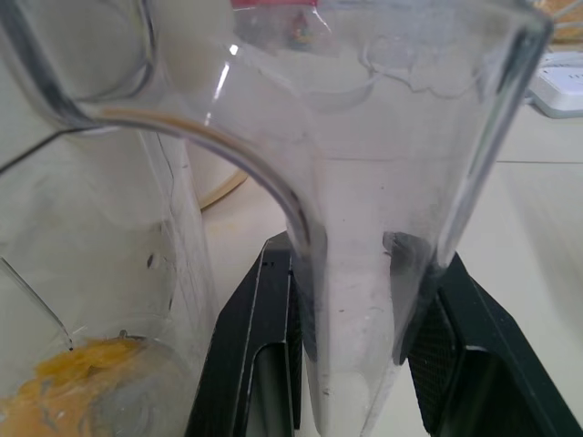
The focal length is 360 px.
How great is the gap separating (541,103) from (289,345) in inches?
14.87

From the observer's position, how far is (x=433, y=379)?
0.07 meters

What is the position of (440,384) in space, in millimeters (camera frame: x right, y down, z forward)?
(27, 30, 64)

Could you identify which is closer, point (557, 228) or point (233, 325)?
point (233, 325)

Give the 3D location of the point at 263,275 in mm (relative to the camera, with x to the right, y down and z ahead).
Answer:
(-5, 11, 70)

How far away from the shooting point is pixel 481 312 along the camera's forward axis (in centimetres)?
6.4

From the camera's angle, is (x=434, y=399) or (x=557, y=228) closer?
(x=434, y=399)

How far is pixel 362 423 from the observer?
0.09 m

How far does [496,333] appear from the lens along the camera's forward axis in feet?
0.20

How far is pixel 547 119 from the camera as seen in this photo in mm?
317

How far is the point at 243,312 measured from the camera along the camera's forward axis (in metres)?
0.06

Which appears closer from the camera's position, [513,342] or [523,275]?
[513,342]

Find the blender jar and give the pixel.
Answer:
[383, 165]

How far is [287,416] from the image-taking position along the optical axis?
6.9 centimetres

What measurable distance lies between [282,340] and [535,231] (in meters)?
0.23

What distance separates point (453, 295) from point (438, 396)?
1.8cm

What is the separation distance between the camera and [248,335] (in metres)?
0.06
